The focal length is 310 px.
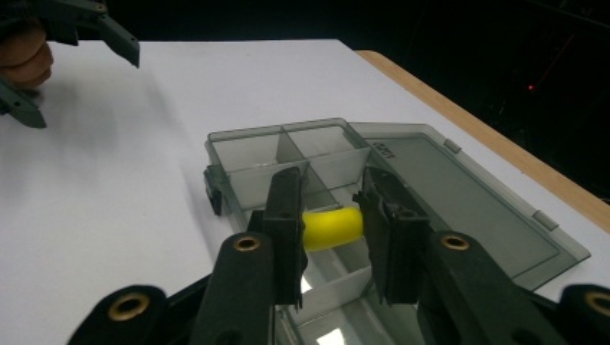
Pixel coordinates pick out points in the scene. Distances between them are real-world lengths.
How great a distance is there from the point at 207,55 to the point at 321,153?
0.260m

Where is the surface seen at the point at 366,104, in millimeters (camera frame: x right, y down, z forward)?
(84, -93, 425)

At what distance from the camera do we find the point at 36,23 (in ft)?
0.837

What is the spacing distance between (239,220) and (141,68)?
0.297 m

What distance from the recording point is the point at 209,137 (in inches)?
9.49

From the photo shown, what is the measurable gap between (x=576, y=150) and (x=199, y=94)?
69.89 inches

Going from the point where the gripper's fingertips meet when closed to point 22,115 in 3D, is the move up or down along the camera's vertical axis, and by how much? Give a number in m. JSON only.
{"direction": "up", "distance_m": 0.044}

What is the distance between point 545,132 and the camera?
1626 mm

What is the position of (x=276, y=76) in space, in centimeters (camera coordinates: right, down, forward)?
(-3.9, -13.4, 44.0)

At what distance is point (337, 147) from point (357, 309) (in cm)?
15.9

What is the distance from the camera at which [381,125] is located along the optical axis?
34.4 centimetres

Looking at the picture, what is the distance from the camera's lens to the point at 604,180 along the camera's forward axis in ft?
4.890

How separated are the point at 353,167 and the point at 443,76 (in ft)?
4.552

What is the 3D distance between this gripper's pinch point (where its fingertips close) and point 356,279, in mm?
90

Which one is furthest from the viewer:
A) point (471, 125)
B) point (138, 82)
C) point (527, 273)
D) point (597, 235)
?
point (471, 125)

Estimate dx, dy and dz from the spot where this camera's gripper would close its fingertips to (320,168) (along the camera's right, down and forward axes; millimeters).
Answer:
(4, -9, 145)

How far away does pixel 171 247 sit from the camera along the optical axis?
213mm

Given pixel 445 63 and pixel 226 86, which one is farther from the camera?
pixel 445 63

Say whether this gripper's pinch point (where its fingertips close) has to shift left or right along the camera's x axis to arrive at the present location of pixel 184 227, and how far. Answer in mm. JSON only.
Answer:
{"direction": "left", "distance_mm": 96}

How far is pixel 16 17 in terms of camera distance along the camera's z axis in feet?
0.776

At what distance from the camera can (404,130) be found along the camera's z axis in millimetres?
361

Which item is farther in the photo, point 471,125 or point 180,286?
point 471,125

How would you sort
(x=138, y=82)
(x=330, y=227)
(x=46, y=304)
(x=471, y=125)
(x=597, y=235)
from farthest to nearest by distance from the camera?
(x=471, y=125), (x=138, y=82), (x=597, y=235), (x=46, y=304), (x=330, y=227)

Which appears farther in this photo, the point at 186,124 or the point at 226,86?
the point at 226,86

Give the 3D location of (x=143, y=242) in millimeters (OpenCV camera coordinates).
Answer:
(-110, 48, 212)

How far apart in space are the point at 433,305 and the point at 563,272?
0.894 ft

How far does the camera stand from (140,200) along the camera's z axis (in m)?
0.239
